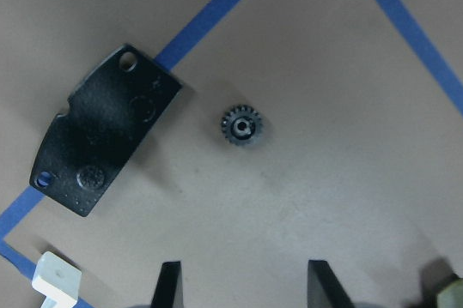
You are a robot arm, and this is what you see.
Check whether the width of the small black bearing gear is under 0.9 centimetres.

Nope

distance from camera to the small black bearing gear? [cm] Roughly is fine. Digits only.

22

